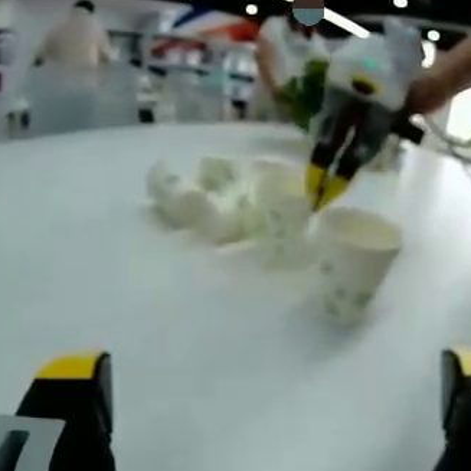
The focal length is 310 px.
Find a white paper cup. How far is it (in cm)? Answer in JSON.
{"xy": [357, 280], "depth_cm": 23.0}
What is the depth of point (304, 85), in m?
0.825
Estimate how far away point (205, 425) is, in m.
0.158
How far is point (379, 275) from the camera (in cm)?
23.4
